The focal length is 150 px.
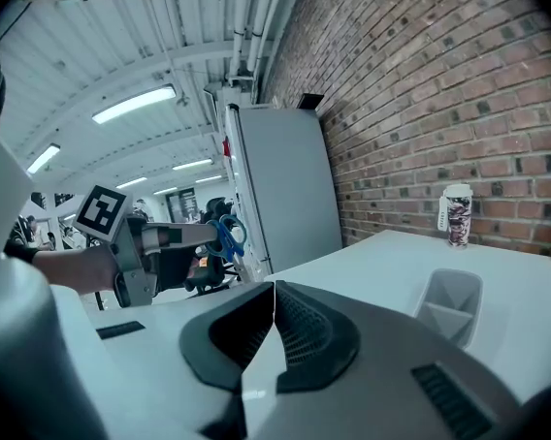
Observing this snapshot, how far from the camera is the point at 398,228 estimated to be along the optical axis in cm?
54.4

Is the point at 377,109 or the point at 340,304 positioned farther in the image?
the point at 377,109

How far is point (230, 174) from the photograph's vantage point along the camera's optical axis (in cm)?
117.6

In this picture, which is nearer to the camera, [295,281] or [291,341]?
[291,341]

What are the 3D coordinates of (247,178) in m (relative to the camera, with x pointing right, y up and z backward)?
(-0.135, 0.200, -0.688)

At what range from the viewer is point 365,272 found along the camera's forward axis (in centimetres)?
35.8

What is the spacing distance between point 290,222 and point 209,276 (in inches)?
37.77

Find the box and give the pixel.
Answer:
[449, 299]

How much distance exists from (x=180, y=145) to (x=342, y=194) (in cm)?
374.7

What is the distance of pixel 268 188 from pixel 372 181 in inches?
20.35

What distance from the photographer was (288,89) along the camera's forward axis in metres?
1.039

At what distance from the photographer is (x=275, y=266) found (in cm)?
77.2

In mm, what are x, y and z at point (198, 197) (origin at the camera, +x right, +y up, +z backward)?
(-2050, 588, -3602)

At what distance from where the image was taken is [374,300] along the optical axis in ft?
0.837

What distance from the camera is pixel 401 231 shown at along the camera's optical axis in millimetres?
530

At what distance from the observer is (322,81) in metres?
0.662

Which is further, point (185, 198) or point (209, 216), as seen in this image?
point (185, 198)

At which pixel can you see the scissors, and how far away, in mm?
(221,235), 217 mm

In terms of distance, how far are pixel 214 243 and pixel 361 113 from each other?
0.802 metres
